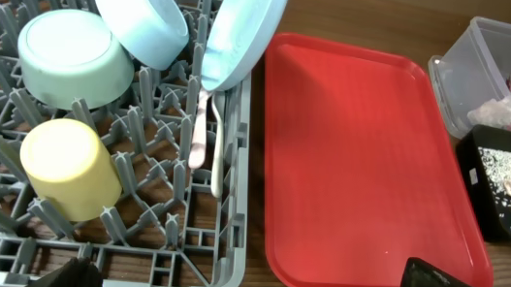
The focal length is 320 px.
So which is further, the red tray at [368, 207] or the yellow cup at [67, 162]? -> the red tray
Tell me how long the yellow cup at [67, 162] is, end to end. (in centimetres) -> 9.4 centimetres
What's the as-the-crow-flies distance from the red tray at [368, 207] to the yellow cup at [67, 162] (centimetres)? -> 35.2 centimetres
